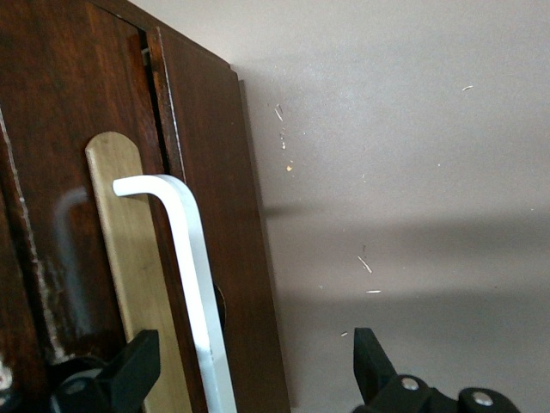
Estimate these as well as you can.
Need depth of the white loop handle at (x=193, y=275) from the camera.
=> ~13.8 centimeters.
Depth to the point at (x=58, y=263), please.
=> ~11.5 centimeters.
Depth of the point at (x=55, y=348) from the viewer?
=> ~11.1 centimeters.
